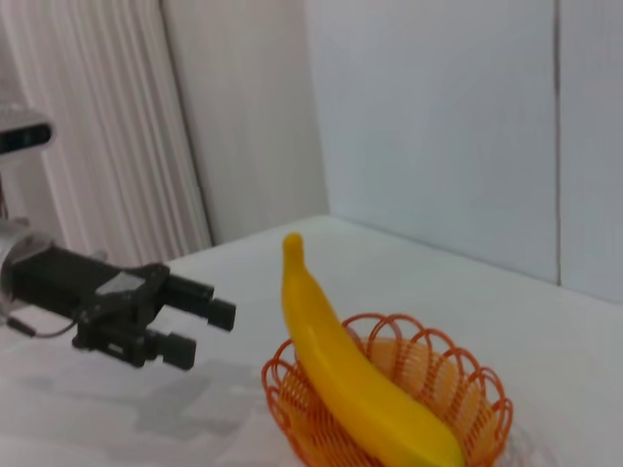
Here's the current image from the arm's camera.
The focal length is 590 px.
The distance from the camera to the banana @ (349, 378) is 35 cm.
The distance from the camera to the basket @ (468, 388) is 36 cm.
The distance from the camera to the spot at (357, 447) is 36 cm.
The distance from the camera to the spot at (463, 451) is 34 cm.
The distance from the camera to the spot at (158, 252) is 169 cm.
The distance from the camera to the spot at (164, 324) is 60 cm.
